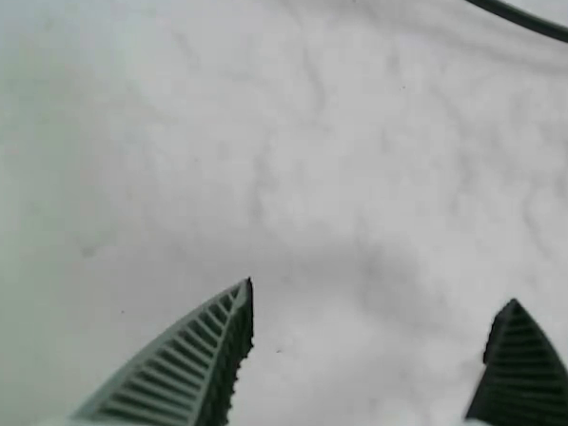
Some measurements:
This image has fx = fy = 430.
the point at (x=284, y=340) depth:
0.154 metres
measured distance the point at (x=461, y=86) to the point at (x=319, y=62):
0.050 metres
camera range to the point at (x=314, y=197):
0.154 metres
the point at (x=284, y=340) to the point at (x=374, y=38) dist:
0.112 metres
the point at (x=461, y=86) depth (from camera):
0.148 metres
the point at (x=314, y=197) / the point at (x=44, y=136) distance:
0.108 metres
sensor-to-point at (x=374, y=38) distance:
0.152 metres
